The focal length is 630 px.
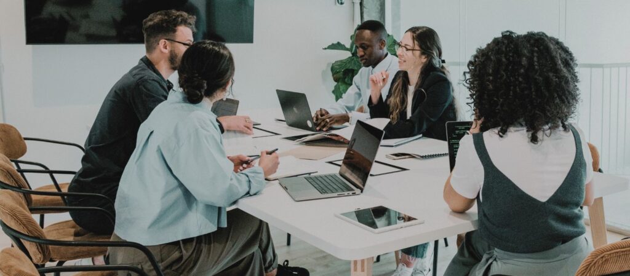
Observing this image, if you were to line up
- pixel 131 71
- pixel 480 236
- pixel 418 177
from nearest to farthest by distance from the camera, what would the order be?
pixel 480 236 < pixel 418 177 < pixel 131 71

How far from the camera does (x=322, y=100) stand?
5.80 meters

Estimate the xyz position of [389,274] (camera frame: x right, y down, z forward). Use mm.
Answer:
(396, 730, 3373)

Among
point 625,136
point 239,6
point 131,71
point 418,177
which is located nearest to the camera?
point 418,177

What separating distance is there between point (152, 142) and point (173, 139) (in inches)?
3.9

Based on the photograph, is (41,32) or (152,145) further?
(41,32)

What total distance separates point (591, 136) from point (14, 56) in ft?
13.0

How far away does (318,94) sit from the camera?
5.76 m

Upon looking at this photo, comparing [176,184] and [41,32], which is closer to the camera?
[176,184]

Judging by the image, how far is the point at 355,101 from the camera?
4547mm

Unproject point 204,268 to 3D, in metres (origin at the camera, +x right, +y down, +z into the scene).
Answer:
(-0.38, 0.46, 2.20)

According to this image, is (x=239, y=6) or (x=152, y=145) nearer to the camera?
(x=152, y=145)

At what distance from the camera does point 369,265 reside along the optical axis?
1.75 metres

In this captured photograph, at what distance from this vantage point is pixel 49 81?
4445 millimetres

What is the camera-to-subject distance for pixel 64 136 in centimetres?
457

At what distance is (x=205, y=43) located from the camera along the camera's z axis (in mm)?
2232

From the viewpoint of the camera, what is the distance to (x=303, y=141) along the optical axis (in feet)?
10.7

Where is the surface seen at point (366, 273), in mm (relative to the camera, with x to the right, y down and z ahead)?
(143, 373, 1741)

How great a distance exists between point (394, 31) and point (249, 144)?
9.50 ft

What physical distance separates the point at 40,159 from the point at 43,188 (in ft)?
3.71

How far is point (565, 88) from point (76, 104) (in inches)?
147

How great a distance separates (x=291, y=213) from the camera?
1.99 m

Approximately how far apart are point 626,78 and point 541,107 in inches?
99.8
